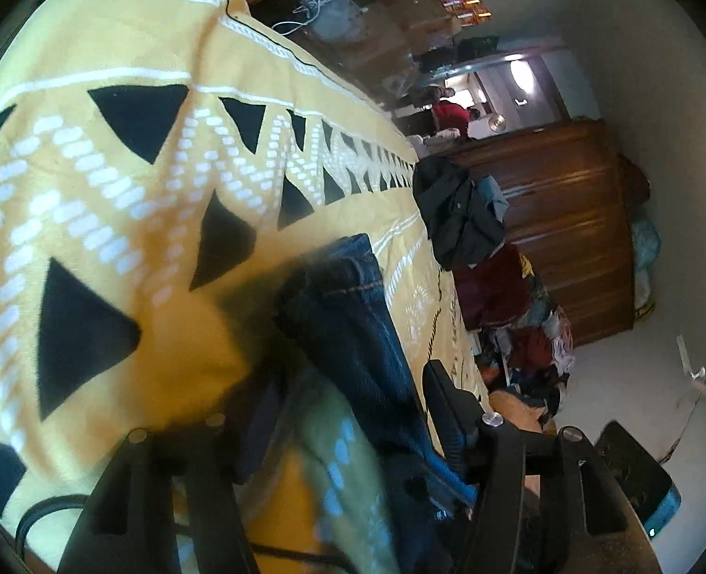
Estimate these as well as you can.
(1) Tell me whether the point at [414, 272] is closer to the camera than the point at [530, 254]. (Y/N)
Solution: Y
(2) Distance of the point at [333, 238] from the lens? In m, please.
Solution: 0.22
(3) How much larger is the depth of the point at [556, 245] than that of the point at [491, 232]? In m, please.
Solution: 1.08
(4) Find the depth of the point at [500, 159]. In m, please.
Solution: 1.96
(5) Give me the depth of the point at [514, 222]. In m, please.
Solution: 2.08
